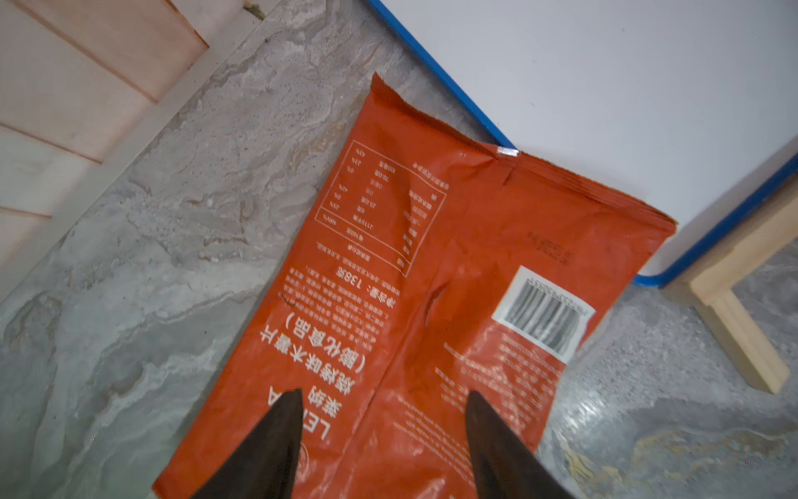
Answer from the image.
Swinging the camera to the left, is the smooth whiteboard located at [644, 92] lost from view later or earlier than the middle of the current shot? Earlier
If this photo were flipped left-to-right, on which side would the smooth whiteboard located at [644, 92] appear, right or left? Left
